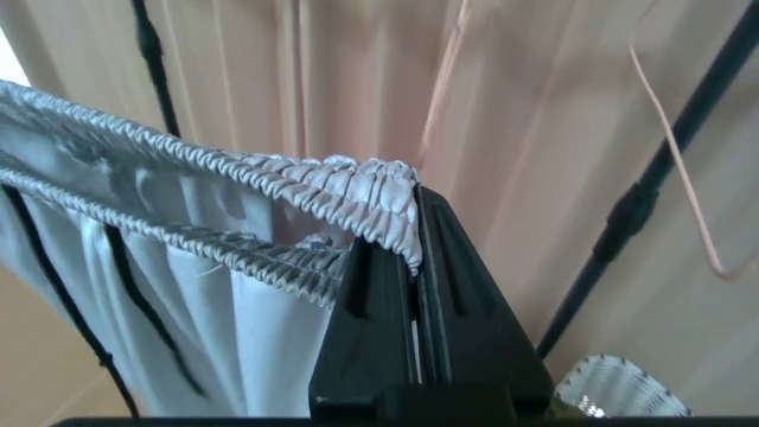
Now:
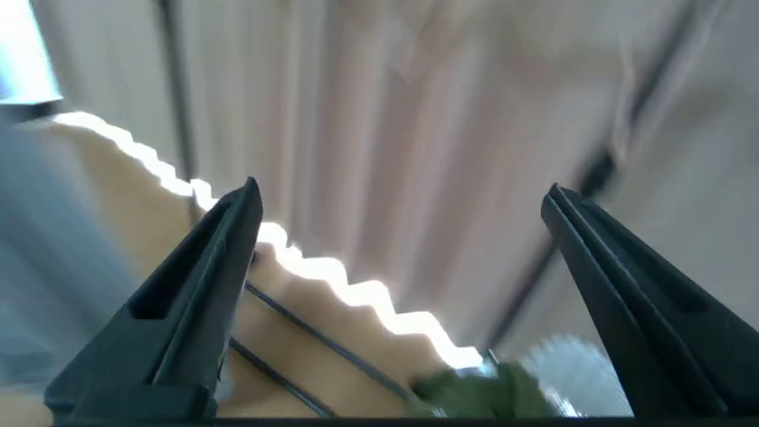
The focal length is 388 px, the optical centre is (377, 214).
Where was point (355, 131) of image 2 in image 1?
[354, 157]
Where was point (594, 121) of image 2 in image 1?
[602, 130]
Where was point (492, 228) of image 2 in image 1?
[505, 241]
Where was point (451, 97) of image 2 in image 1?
[450, 117]
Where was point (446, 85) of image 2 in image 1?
[444, 106]
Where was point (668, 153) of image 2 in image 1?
[682, 155]
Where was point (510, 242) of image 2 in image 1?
[525, 253]
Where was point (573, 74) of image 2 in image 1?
[576, 85]
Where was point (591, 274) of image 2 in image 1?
on the gripper
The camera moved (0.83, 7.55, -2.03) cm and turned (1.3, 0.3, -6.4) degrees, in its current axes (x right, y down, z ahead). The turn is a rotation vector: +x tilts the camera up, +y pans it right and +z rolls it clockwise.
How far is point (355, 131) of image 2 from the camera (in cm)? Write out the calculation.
Same point in image 1: (354, 157)
Lens distortion: small
Corrected for the turn = (354, 157) rotated by (-1.3, -0.3, 6.4) degrees = (358, 164)
Parallax in y = 164 - 131 = 33 px
Pixels from centre = 164 - 214 = -50 px
Depth = (focal length × move down - pixels from centre × move ahead) / parallax = (388 × 7.55 - (-50) × (-2.03)) / 33 = (2929.4 - 101.5) / 33 = 2827.9 / 33 = 85.7 cm
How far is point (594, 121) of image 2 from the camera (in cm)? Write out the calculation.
Same point in image 1: (602, 130)
Lens distortion: small
Corrected for the turn = (602, 130) rotated by (-1.3, -0.3, 6.4) degrees = (606, 165)
Parallax in y = 165 - 121 = 44 px
Pixels from centre = 165 - 214 = -49 px
Depth = (focal length × move down - pixels from centre × move ahead) / parallax = (388 × 7.55 - (-49) × (-2.03)) / 44 = (2929.4 - 99.47) / 44 = 2829.93 / 44 = 64.3 cm
